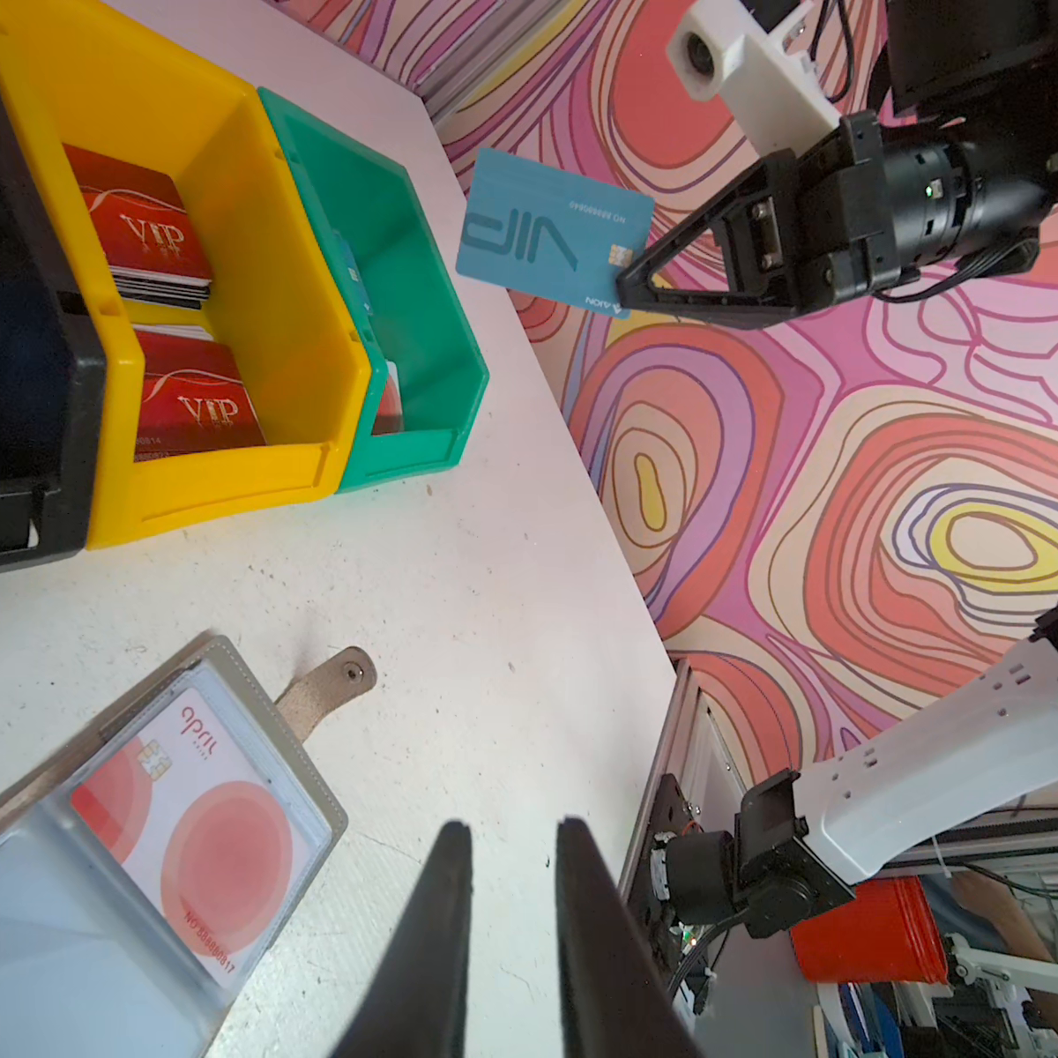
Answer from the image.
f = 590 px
<question>In the frame, is the green bin at column 353, row 185 to the right or to the left of the light blue card at column 552, row 229? Return JSON.</question>
<answer>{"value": "left"}</answer>
<question>To reach where the yellow bin at column 100, row 85 sits, must the green bin at column 353, row 185 move closer to the camera or farther from the camera? Return JSON.</question>
<answer>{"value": "closer"}</answer>
<question>left or right: which way should the yellow bin at column 100, row 85 move to be centred horizontally in the shot? Return JSON.</question>
<answer>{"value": "right"}</answer>
